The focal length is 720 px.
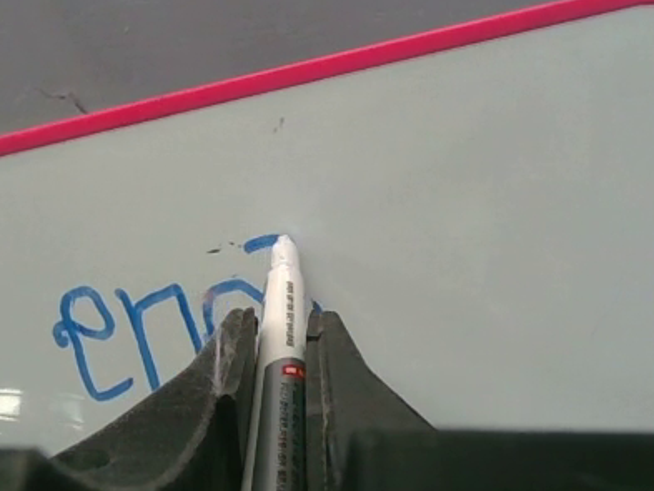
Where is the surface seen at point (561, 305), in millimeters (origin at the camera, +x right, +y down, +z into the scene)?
(65, 17, 201)

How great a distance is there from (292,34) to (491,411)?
418mm

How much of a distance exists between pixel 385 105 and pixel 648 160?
0.234ft

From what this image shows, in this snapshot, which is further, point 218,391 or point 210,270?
point 210,270

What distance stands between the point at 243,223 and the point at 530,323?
0.282 feet

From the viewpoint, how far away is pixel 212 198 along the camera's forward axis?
208mm

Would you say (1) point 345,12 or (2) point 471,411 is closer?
(2) point 471,411

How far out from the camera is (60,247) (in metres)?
0.216

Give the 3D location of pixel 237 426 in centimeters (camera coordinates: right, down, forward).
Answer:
(-1.3, 2.6, 10.3)

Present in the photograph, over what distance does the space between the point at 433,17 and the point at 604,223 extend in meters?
0.367

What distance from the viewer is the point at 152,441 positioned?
0.261 ft

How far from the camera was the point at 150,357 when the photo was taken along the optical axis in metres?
0.220

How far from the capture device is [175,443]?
3.11 inches

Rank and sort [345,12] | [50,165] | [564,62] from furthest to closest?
[345,12] > [50,165] > [564,62]

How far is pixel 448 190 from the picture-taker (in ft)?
0.655

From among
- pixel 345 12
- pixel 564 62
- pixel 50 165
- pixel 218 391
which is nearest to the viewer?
pixel 218 391

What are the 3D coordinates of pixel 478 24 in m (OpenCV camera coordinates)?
(0.040, -0.059, 0.192)

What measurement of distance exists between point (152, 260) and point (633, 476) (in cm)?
19.2

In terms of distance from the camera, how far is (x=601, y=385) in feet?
0.666

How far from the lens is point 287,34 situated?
1.845 feet

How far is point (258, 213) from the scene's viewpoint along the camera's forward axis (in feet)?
0.681

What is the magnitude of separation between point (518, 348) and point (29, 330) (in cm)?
14.8
